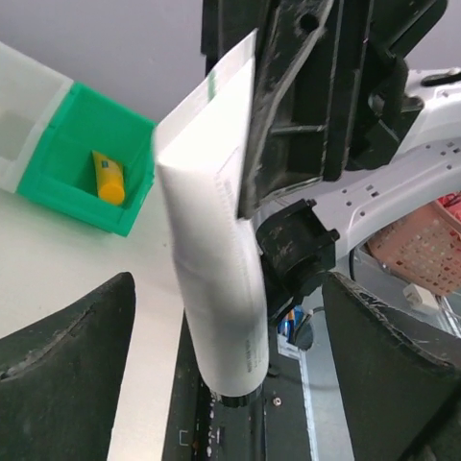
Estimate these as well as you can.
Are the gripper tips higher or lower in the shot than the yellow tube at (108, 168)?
Lower

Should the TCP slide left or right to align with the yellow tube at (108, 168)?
Left

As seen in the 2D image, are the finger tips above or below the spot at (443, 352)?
Above

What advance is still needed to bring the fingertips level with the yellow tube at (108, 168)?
30.1 cm

